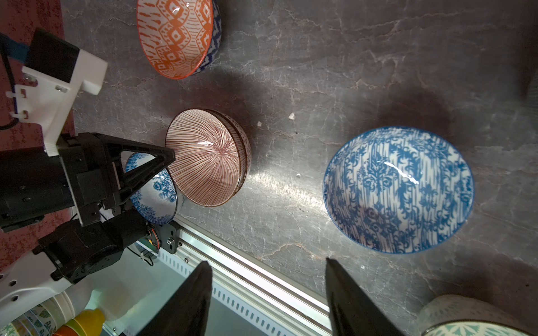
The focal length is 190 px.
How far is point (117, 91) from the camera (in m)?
0.363
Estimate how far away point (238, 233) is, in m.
0.330
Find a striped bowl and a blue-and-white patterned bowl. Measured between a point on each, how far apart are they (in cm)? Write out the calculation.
Striped bowl: at (208, 140), depth ≈ 26.7 cm
Blue-and-white patterned bowl: at (398, 183), depth ≈ 21.1 cm
Difference across the image ≈ 23.6 cm
Depth difference = 26.7 − 21.1 = 5.6 cm
Straight-line distance = √(difference across the image² + depth difference²) = √(23.6² + 5.6²) = 24.3 cm
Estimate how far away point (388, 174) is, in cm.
21.4
